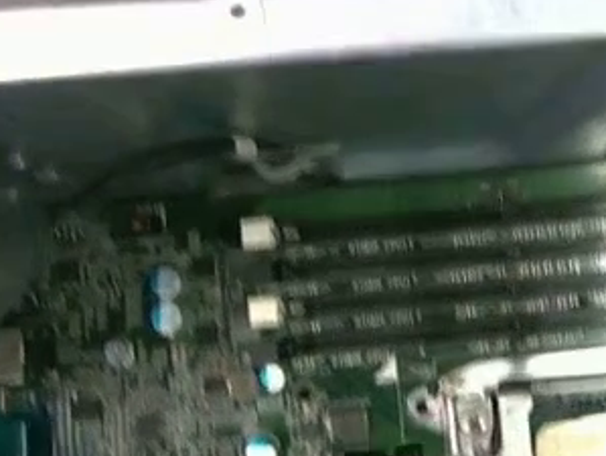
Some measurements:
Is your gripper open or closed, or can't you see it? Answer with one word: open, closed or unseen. Unseen
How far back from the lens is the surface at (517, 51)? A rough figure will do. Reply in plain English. The surface at (517, 51) lies at roughly 3 in from the camera.
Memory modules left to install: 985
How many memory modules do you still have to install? I still have 985 memory modules to install.
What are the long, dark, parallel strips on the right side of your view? They look like memory slots on a computer motherboard.
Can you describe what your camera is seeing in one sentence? A blurry view of the inside of a computer case, with a green circuit board holding a row of long memory slots and many small components.
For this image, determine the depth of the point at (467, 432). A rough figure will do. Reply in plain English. The estimated depth of the point at (467, 432) from the camera is 9 in.
